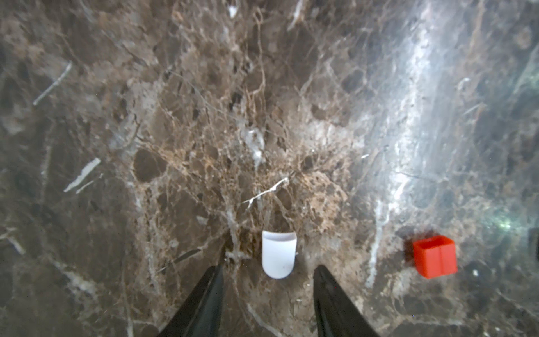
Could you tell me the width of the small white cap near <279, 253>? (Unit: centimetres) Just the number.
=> 1.7
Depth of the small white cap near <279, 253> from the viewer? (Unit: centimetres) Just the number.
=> 9.6
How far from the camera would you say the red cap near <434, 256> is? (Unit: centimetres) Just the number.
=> 9.5
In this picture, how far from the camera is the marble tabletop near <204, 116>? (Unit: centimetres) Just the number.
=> 9.2
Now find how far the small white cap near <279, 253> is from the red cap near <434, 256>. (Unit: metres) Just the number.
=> 0.078
